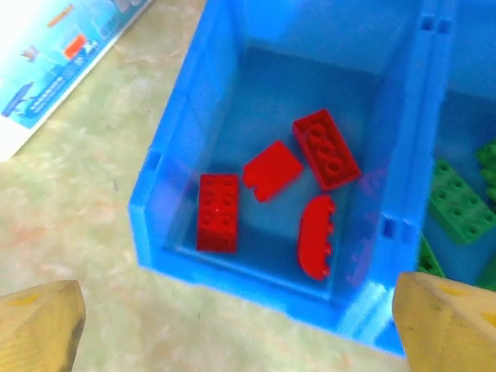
Query: If you faced the camera, which of your ears, left or right, would be nearer to the long green lego at (428, 262)?
[a] left [b] right
Result: a
Query: To spot the long green lego at (428, 262) near the end of an edge-to-edge sweep of the photo, should the sweep begin at the right or left edge?
[a] left [b] right
Result: a
Query: Were the photo reflected across its vertical midline, where would the green brick at (466, 217) end up, left or right?
[a] left [b] right
Result: a
